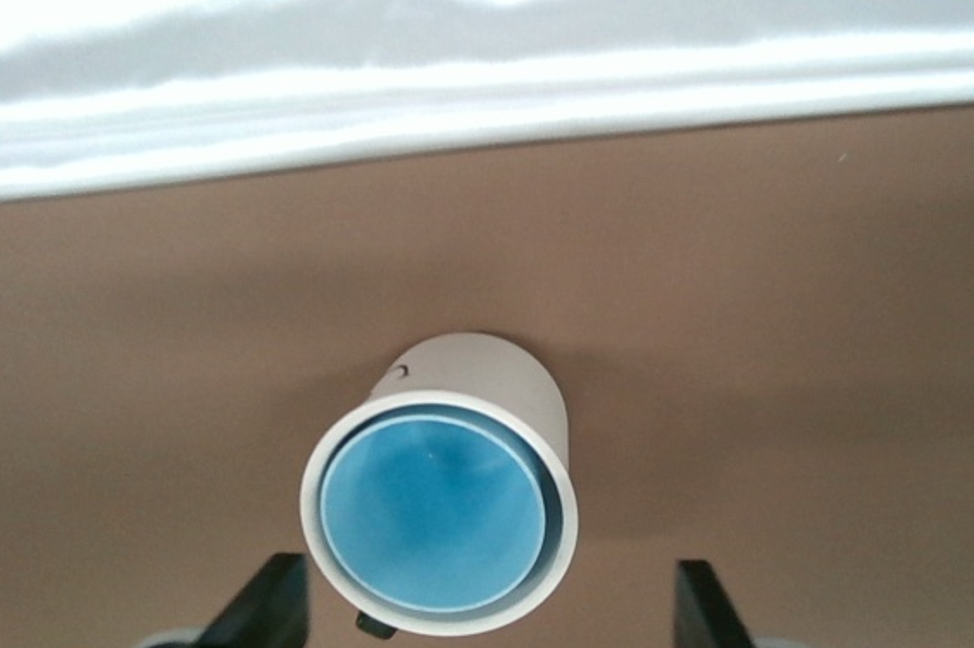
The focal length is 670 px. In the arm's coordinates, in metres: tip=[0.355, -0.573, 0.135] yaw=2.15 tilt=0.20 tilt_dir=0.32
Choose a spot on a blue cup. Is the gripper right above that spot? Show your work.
Blue cup: pixel (431, 502)
Going straight down, the gripper lands at: (509, 493)
Error right in the picture: about -0.026 m
Error up in the picture: about -0.006 m
Picture right, in the arm's axes = (cos(yaw), sin(yaw)) = (cos(2.15), sin(2.15)) = (-0.547, 0.837)
Picture up, in the arm's axes = (-sin(yaw), cos(yaw)) = (-0.837, -0.547)
Move = error right * picture right + error up * picture up = -0.026 * (-0.547, 0.837) + (-0.006) * (-0.837, -0.547) = (0.019, -0.018) m
Target = tip + move = (0.355, -0.573) + (0.019, -0.018) = (0.374, -0.591) m
Length of the move = sqrt(0.019^2 + (-0.018)^2) = 0.026 m
Lined up (within 0.02 m)? 0.026 >= 0.02, so no
